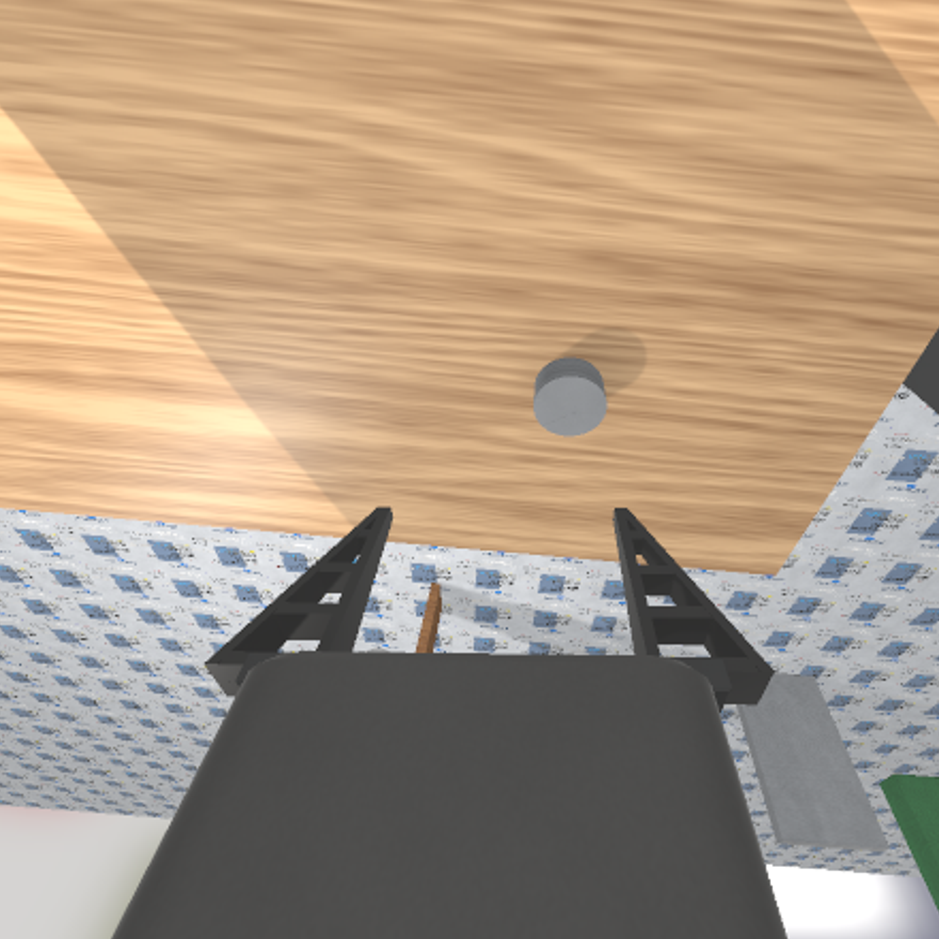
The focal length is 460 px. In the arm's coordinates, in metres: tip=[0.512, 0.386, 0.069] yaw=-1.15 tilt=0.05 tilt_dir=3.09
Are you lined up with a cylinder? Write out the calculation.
Cylinder: pixel (568, 398)
Spot straight below the gripper: (524, 316)
Gap right in the picture ≈ 0.025 m
Gap up in the picture ≈ -0.037 m
Picture right, in the arm's axes = (cos(yaw), sin(yaw)) = (cos(-1.15), sin(-1.15)) = (0.408, -0.913)
Picture up, in the arm's axes = (-sin(yaw), cos(yaw)) = (0.913, 0.408)
Move = gap right × picture right + gap up × picture up = 0.025 × (0.408, -0.913) + (-0.037) × (0.913, 0.408) = (-0.024, -0.038) m
Goal = tip + move = (0.512, 0.386) + (-0.024, -0.038) = (0.488, 0.348) m
Distance to move = √((-0.024)² + (-0.038)²) = 0.045 m
Lined up (within 0.02 m)? 0.045 ≥ 0.02, so no
